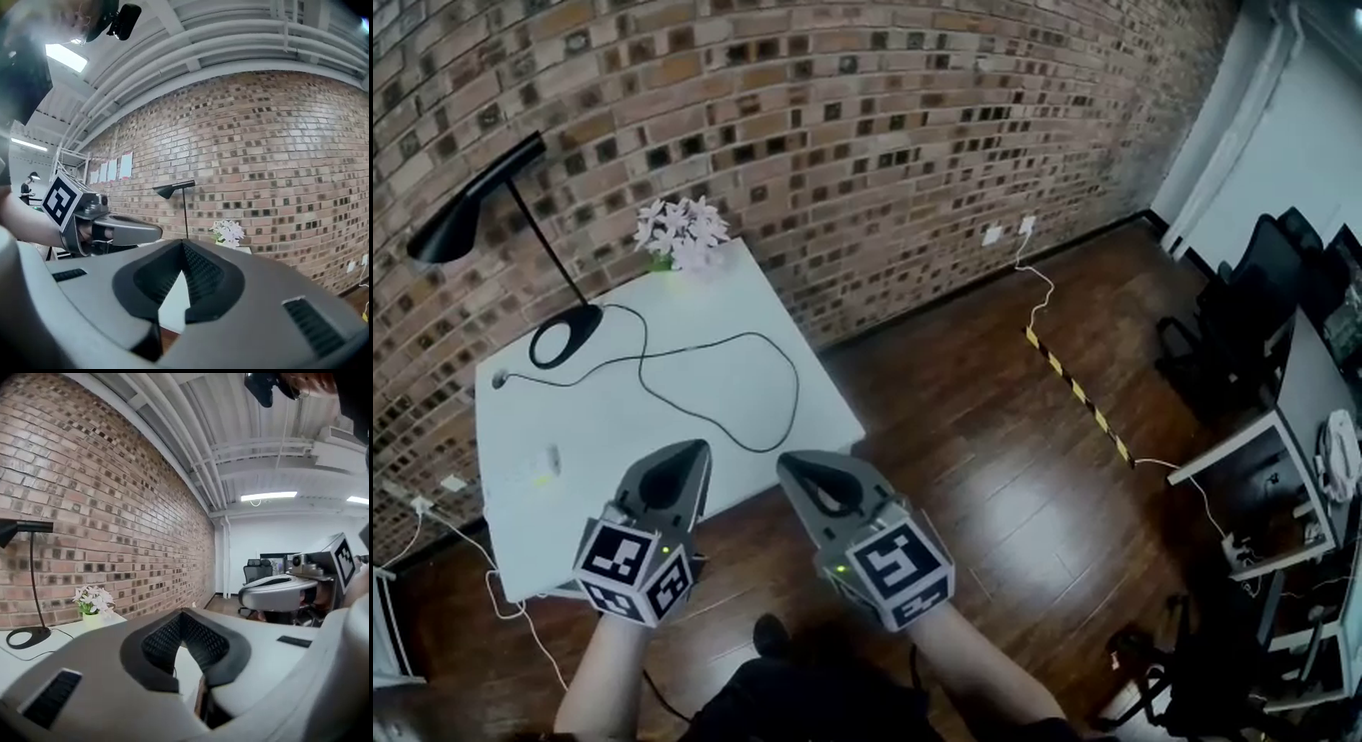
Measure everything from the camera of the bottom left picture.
The point at (214, 529) and the point at (245, 484): which one is nearer to the camera?
1) the point at (214, 529)
2) the point at (245, 484)
2) the point at (245, 484)
Say which is more distant from the camera: the point at (278, 550) or the point at (264, 590).
1) the point at (264, 590)
2) the point at (278, 550)
2) the point at (278, 550)
Work out which of the point at (128, 577) and the point at (229, 581) is closer to the camera.
1) the point at (128, 577)
2) the point at (229, 581)
1) the point at (128, 577)
